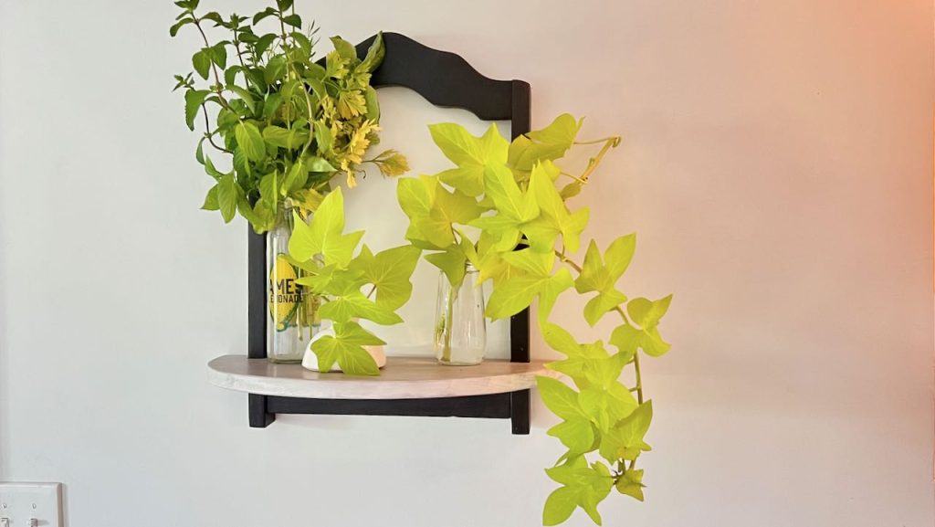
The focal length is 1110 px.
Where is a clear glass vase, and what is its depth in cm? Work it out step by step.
Position in the image: (287, 297)
Edge pixels: (279, 209), (293, 361)
Apparent span = sqrt((293 - 279)^2 + (361 - 209)^2) = 153 px
Real span ≈ 21.7 cm
Distance from the camera = focal length * real span / apparent span = 1110 * 21.7 / 153 = 157.4 cm
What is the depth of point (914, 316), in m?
1.576
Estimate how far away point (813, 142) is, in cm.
158.5
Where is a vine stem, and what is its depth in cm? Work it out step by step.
Position in the image: (628, 322)
Edge pixels: (606, 145), (634, 465)
Apparent span = sqrt((634 - 606)^2 + (465 - 145)^2) = 321 px
Real span ≈ 41.5 cm
Distance from the camera = focal length * real span / apparent span = 1110 * 41.5 / 321 = 143.5 cm
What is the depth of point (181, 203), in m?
1.690
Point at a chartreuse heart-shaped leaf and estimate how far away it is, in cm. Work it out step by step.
Position in the image: (551, 214)
Edge pixels: (539, 163), (569, 252)
Apparent span = sqrt((569 - 539)^2 + (252 - 163)^2) = 94 px
Real span ≈ 11.1 cm
Distance from the camera = focal length * real span / apparent span = 1110 * 11.1 / 94 = 131.1 cm
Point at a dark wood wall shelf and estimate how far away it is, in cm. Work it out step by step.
Position in the image: (496, 404)
Edge pixels: (352, 412), (465, 61)
Apparent span = sqrt((465 - 352)^2 + (412 - 61)^2) = 369 px
Real span ≈ 52.9 cm
Distance from the camera = focal length * real span / apparent span = 1110 * 52.9 / 369 = 159.1 cm
